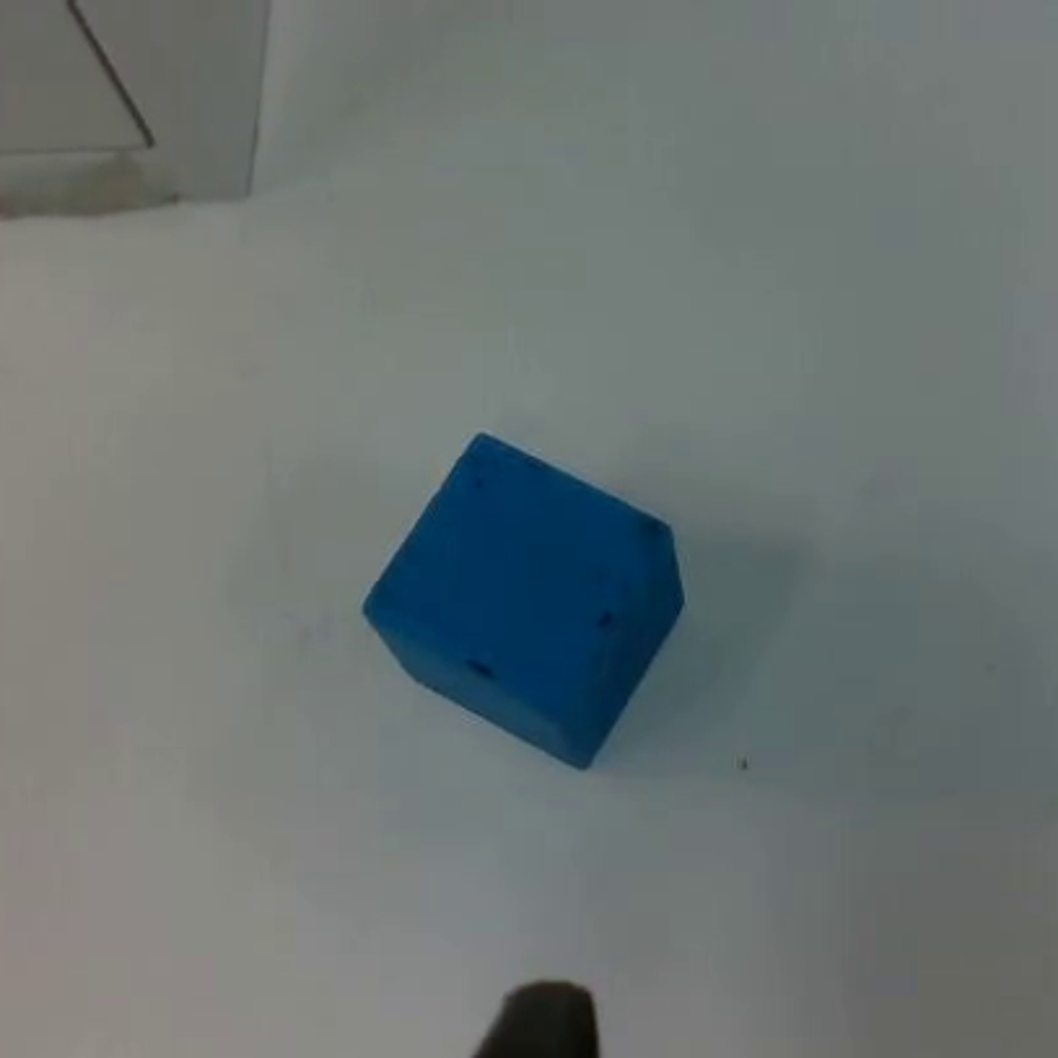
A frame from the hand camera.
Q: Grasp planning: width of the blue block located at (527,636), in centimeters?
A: 6 centimeters
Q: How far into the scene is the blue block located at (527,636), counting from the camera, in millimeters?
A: 330 millimeters
